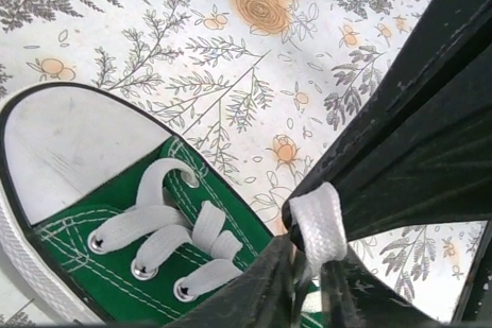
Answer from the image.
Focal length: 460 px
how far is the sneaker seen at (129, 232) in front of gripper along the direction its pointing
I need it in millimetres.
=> 13 mm.
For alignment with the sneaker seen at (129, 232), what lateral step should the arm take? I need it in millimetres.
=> 66 mm left.
